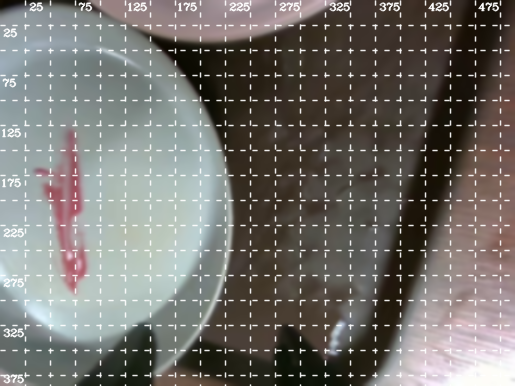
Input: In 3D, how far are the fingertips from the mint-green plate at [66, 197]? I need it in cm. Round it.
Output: 14
